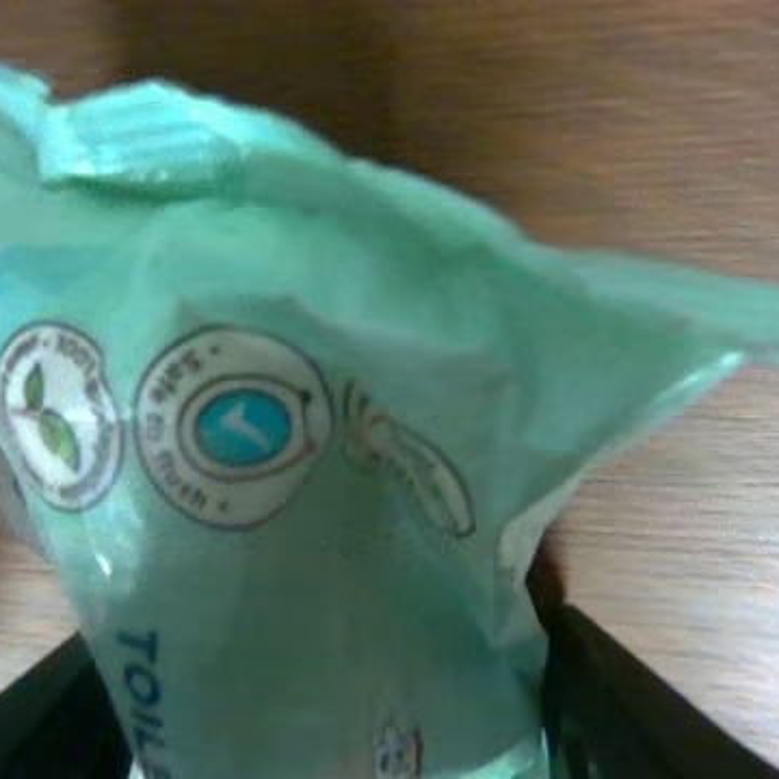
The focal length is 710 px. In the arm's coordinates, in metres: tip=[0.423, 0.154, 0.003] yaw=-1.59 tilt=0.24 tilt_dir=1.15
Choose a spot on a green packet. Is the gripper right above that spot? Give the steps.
Green packet: pixel (310, 381)
Where the gripper would land: (346, 596)
Error right in the picture ~ 0.002 m
Error up in the picture ~ 0.043 m
Picture right, in the arm's axes = (cos(yaw), sin(yaw)) = (cos(-1.59), sin(-1.59)) = (-0.019, -1.000)
Picture up, in the arm's axes = (-sin(yaw), cos(yaw)) = (1.000, -0.019)
Move = error right * picture right + error up * picture up = 0.002 * (-0.019, -1.000) + 0.043 * (1.000, -0.019) = (0.043, -0.003) m
Target = tip + move = (0.423, 0.154) + (0.043, -0.003) = (0.466, 0.151) m
Length of the move = sqrt(0.043**2 + (-0.003)**2) = 0.043 m
Lined up (within 0.02 m)? 0.043 >= 0.02, so no
